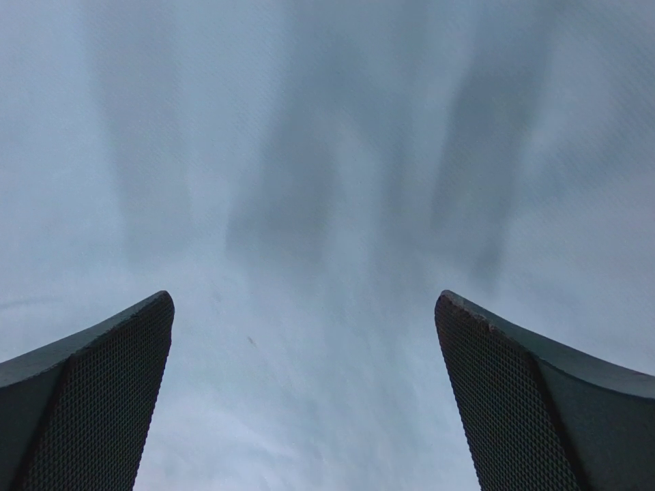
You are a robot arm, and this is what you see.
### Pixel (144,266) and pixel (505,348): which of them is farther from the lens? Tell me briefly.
As for pixel (144,266) and pixel (505,348), the farther away is pixel (144,266).

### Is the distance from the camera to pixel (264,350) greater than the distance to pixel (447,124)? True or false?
True

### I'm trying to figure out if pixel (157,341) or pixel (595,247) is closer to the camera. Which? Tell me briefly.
In the comparison between pixel (157,341) and pixel (595,247), the closer to the camera is pixel (157,341).

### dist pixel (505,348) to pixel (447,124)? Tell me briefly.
From pixel (505,348) to pixel (447,124) it is 8.3 cm.

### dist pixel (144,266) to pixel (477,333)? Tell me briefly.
Going straight from pixel (144,266) to pixel (477,333) covers 14.2 cm.

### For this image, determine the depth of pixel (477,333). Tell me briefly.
The camera sees pixel (477,333) at a depth of 11.4 cm.

